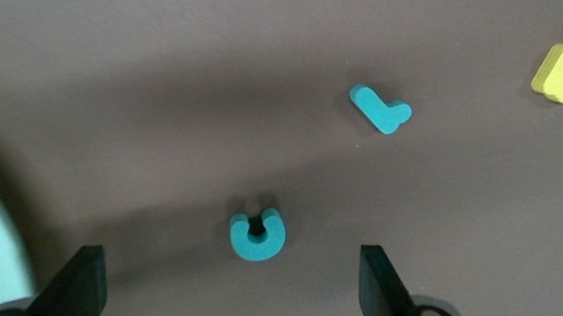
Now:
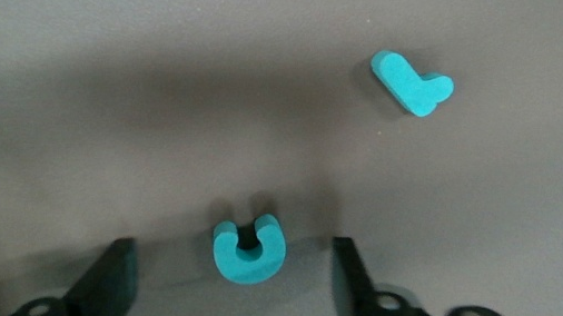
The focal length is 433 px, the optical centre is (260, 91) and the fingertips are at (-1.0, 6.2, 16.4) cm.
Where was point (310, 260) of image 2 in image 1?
[305, 244]
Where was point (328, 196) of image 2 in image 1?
[318, 194]
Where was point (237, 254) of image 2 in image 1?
[248, 238]
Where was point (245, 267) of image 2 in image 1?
[254, 248]
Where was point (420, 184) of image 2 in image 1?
[389, 185]
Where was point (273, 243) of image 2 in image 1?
[275, 229]
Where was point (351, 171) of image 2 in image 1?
[335, 176]
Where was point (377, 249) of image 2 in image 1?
[358, 235]
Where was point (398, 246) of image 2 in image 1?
[374, 232]
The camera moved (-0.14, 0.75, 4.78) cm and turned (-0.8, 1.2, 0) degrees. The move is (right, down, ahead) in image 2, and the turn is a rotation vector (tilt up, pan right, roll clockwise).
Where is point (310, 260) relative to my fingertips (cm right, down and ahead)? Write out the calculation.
Match in image 1: (305, 244)
Lens distortion: small
Corrected for the turn = (305, 244) rotated by (0.8, -1.2, 0) degrees = (296, 237)
Shift in y = 237 − 260 = -23 px
Pixels from centre = 237 − 91 = 146 px
Depth = (focal length × move down − pixels from centre × move ahead) ÷ shift = (433 × 0.75 − 146 × 4.78) ÷ (-23) = (324.75 − 697.88) ÷ (-23) = -373.13 ÷ (-23) = 16.2 cm
Right of the camera = (x − centre x) × depth ÷ focal length = (310 − 260) × 16.2 ÷ 433 = 1.9 cm
Down from the camera = (y − centre y) × depth ÷ focal length = (260 − 91) × 16.2 ÷ 433 = 6.3 cm
From the fingertips = (right, down, depth) − fingertips = (1.9, 6.3, 16.2) − (-1.0, 6.2, 16.4) = (2.9, 0.1, -0.2) cm
Is that point where the fingertips would close? maybe
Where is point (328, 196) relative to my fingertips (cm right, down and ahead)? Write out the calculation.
Match in image 1: (318, 194)
Lens distortion: small
Corrected for the turn = (318, 194) rotated by (0.8, -1.2, 0) degrees = (309, 187)
Shift in x = 309 − 328 = -19 px
Pixels from centre = 309 − 260 = 49 px
Depth = (focal length × move right − pixels from centre × move ahead) ÷ shift = (433 × (-0.14) − 49 × 4.78) ÷ (-19) = (-60.62 − 234.22) ÷ (-19) = -294.84 ÷ (-19) = 15.5 cm
Right of the camera = (x − centre x) × depth ÷ focal length = (328 − 260) × 15.5 ÷ 433 = 2.4 cm
Down from the camera = (y − centre y) × depth ÷ focal length = (196 − 91) × 15.5 ÷ 433 = 3.8 cm
From the fingertips = (right, down, depth) − fingertips = (2.4, 3.8, 15.5) − (-1.0, 6.2, 16.4) = (3.4, -2.4, -0.9) cm
Is that point where the fingertips would close? no
